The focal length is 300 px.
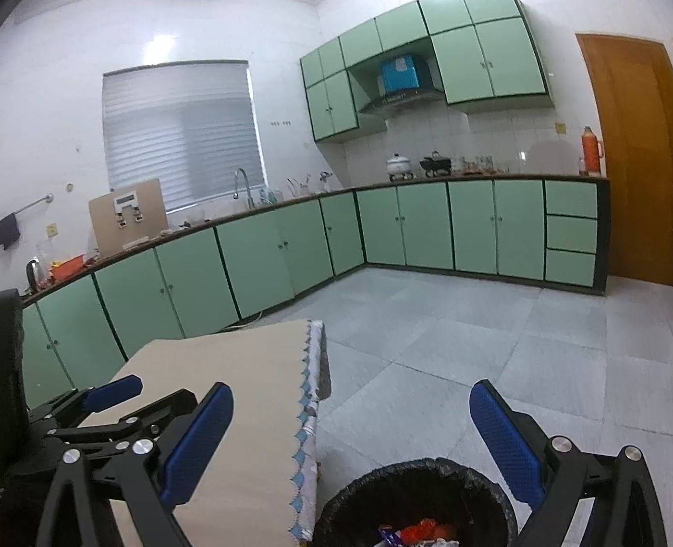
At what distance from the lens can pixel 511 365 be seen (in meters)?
1.066

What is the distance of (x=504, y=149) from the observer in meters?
2.026

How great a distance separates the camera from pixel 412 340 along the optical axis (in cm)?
144.9

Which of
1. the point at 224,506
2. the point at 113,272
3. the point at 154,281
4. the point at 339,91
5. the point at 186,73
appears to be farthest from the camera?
the point at 339,91

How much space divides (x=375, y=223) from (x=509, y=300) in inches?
54.24

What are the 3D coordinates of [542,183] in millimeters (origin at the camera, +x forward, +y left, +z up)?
(1482, -1290, 607)

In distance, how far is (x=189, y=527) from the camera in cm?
20.9

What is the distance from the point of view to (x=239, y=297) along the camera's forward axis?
6.535ft

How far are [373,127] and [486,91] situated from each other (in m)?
1.298

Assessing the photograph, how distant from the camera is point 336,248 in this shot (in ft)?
8.506

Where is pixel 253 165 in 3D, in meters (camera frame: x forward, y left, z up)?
(2.536, 0.766, 1.007)

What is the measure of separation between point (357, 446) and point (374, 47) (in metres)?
2.881

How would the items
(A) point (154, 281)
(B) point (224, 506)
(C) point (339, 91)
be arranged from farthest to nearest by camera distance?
(C) point (339, 91), (A) point (154, 281), (B) point (224, 506)

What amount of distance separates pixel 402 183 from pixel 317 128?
1.247m

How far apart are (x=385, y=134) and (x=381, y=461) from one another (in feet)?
9.482

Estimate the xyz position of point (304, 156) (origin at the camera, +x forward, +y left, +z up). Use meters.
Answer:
(2.898, 0.341, 1.222)

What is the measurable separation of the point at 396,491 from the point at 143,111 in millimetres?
2786

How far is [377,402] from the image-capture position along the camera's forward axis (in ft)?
3.495

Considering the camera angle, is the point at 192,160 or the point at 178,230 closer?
the point at 178,230

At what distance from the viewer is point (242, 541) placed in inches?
7.77

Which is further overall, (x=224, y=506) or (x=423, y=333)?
(x=423, y=333)

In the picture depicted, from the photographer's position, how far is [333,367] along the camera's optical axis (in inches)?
53.84
